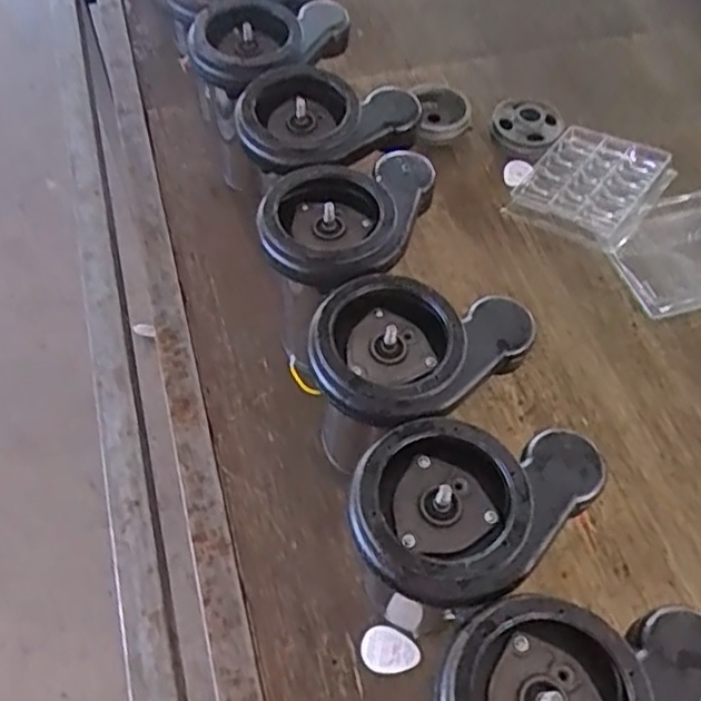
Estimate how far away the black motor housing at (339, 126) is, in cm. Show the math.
Opposite edges: (235, 127), (419, 102)
Actual span ≈ 17.3 cm
Apparent span = √((419 − 235)² + (127 − 102)²) = 186 px
Focal length ≈ 700 px
Distance from the camera = focal length × actual span / apparent span = 700 × 17.3 / 186 = 65.1 cm
